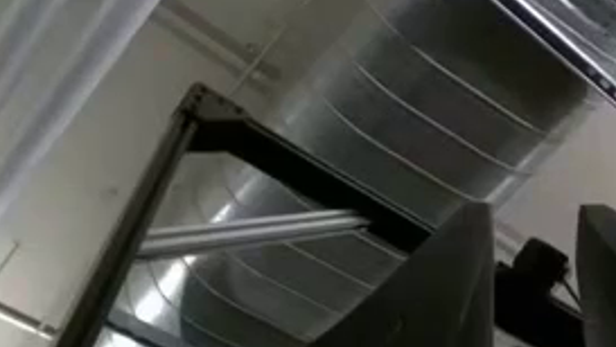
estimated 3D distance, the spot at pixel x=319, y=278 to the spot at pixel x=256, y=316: 9.0 cm
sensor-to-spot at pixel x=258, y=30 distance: 87.3 cm
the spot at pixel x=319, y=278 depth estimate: 81.7 cm
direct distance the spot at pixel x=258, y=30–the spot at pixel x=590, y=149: 43.4 cm
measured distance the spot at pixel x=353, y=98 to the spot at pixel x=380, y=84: 3.4 cm
